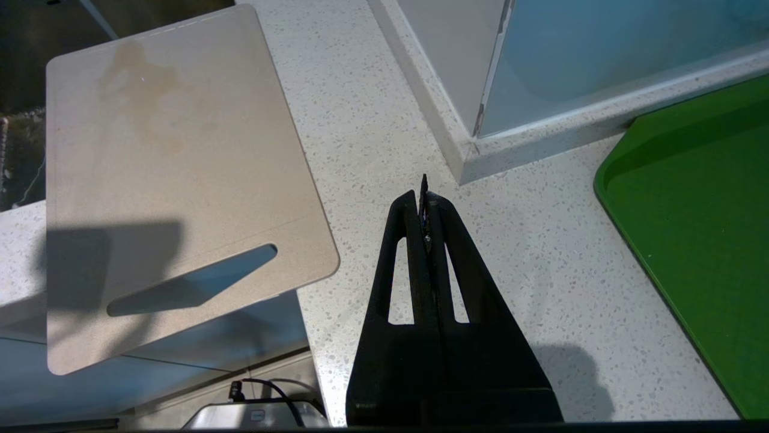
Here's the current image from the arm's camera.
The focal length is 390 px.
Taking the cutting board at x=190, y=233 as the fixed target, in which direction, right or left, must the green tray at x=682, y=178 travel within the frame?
left

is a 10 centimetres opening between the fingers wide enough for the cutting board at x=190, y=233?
nope

